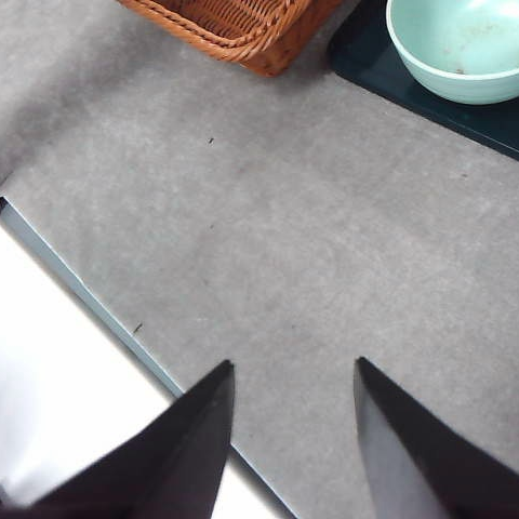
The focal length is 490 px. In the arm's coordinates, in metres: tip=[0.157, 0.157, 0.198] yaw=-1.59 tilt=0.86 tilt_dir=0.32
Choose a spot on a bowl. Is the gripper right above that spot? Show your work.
Bowl: at (491, 42)
Spot straight below the gripper: (402, 435)
Gap right in the picture ≈ 0.084 m
Gap up in the picture ≈ 0.254 m
Picture right, in the arm's axes = (cos(yaw), sin(yaw)) = (cos(-1.59), sin(-1.59)) = (-0.019, -1.000)
Picture up, in the arm's axes = (-sin(yaw), cos(yaw)) = (1.000, -0.019)
Move = gap right × picture right + gap up × picture up = 0.084 × (-0.019, -1.000) + 0.254 × (1.000, -0.019) = (0.252, -0.089) m
Target = tip + move = (0.157, 0.157) + (0.252, -0.089) = (0.409, 0.068) m
Distance to move = √(0.252² + (-0.089)²) = 0.267 m
Lined up (within 0.02 m)? 0.267 ≥ 0.02, so no
